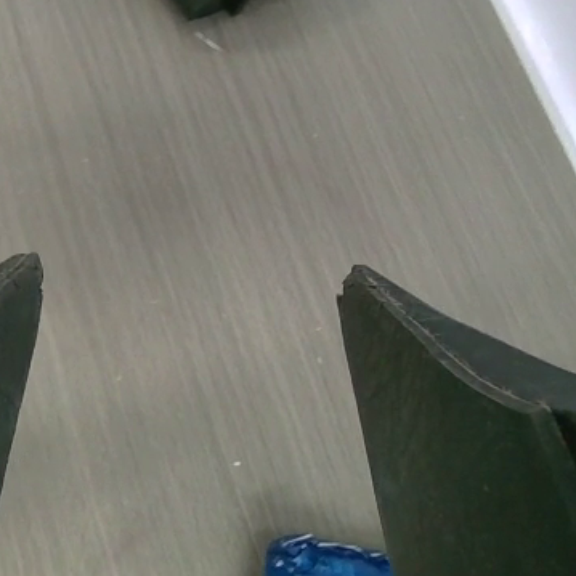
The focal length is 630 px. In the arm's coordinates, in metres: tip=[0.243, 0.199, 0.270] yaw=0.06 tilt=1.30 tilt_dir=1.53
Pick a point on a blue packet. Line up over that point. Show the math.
Blue packet: at (299, 560)
Going straight down, the gripper lands at: (49, 390)
Gap right in the image ≈ 0.131 m
Gap up in the image ≈ -0.087 m
Image right, in the arm's axes = (cos(yaw), sin(yaw)) = (cos(0.06), sin(0.06)) = (0.998, 0.060)
Image up, in the arm's axes = (-sin(yaw), cos(yaw)) = (-0.060, 0.998)
Move = gap right × image right + gap up × image up = 0.131 × (0.998, 0.060) + (-0.087) × (-0.060, 0.998) = (0.136, -0.079) m
Goal = tip + move = (0.243, 0.199) + (0.136, -0.079) = (0.379, 0.120) m
Distance to move = √(0.136² + (-0.079)²) = 0.157 m
Lined up before the move (within 0.02 m)? 0.157 ≥ 0.02, so no
